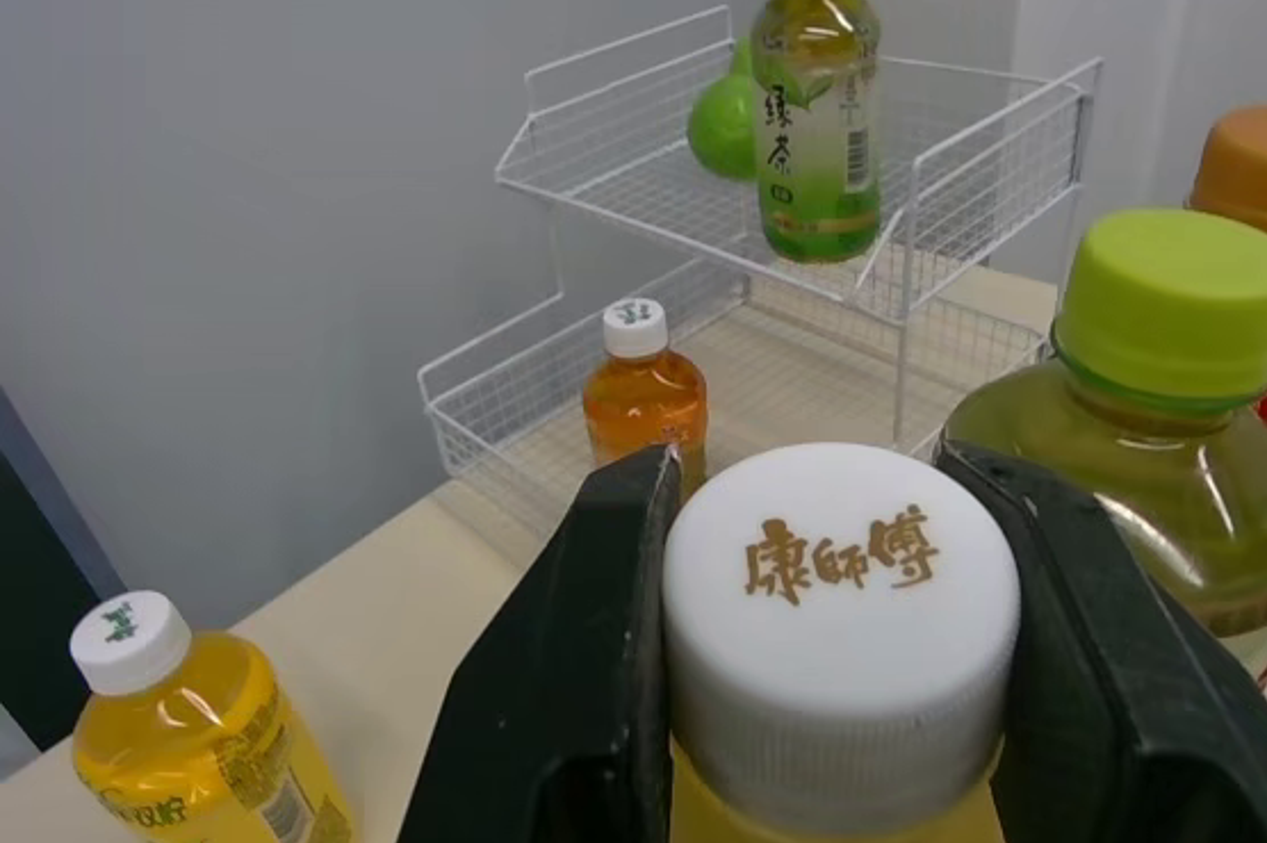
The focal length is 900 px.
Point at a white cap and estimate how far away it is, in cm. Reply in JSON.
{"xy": [837, 696], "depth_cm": 6.7}
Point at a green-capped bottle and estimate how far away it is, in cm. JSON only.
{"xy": [812, 42], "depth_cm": 38.6}
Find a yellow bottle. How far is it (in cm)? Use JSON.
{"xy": [194, 748], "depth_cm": 28.7}
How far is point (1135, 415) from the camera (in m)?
0.13
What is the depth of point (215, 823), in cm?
29.5
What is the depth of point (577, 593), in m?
0.07
